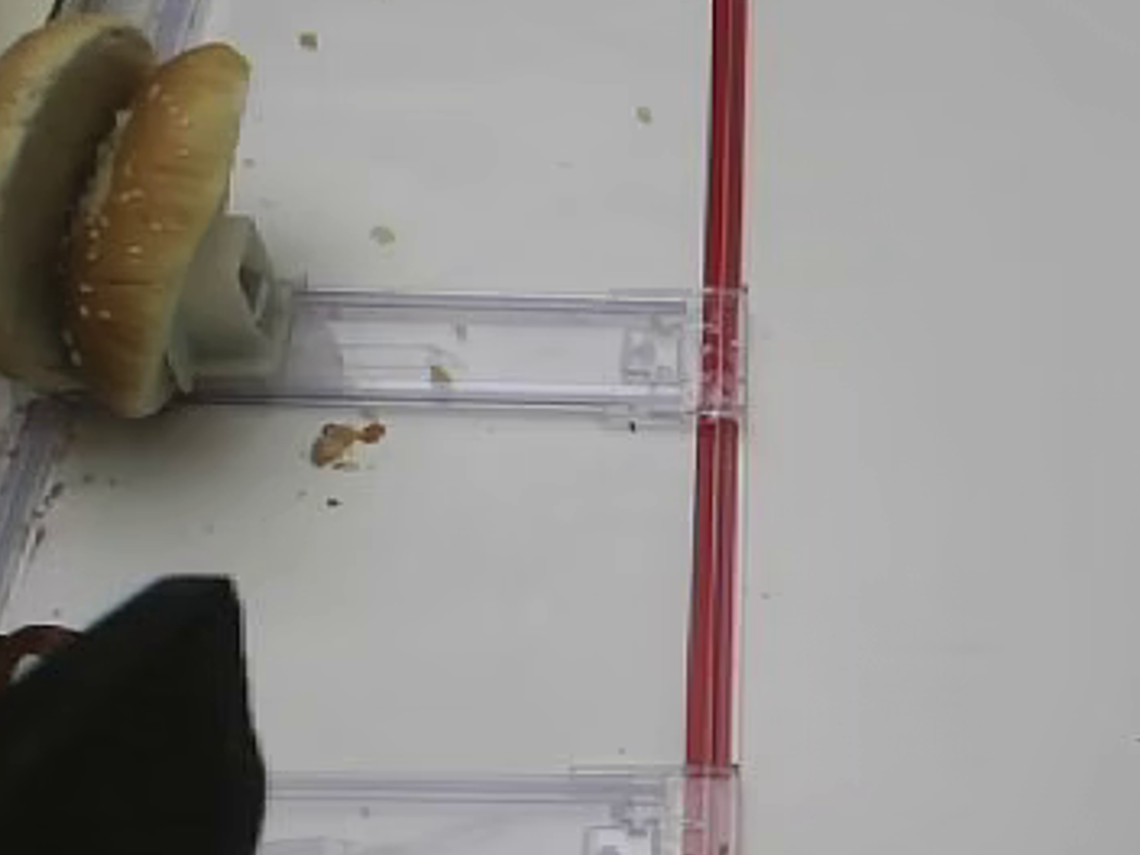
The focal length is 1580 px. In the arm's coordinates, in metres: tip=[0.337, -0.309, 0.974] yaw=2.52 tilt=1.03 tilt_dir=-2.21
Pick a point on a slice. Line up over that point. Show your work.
Slice: pixel (17, 166)
Going straight down, the gripper lands: below the picture
Error right in the picture: about -0.154 m
Error up in the picture: about 0.167 m
Picture right, in the arm's axes = (cos(yaw), sin(yaw)) = (cos(2.52), sin(2.52)) = (-0.813, 0.582)
Picture up, in the arm's axes = (-sin(yaw), cos(yaw)) = (-0.582, -0.813)
Move = error right * picture right + error up * picture up = -0.154 * (-0.813, 0.582) + 0.167 * (-0.582, -0.813) = (0.028, -0.225) m
Goal = tip + move = (0.337, -0.309) + (0.028, -0.225) = (0.365, -0.534) m
Distance to move = sqrt(0.028^2 + (-0.225)^2) = 0.227 m
Lined up before the move (within 0.02 m)? 0.227 >= 0.02, so no
